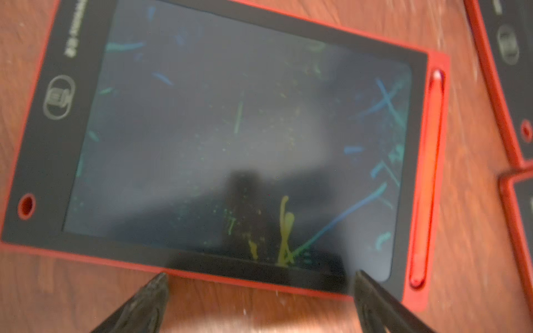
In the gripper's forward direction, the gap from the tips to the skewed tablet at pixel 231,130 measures 3.8cm.
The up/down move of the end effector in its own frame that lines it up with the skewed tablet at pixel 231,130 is 6.1cm up.
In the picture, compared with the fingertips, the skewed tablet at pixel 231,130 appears higher.
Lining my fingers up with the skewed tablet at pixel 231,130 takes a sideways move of 1.7cm to the left.
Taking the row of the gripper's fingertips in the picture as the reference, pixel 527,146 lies above it.
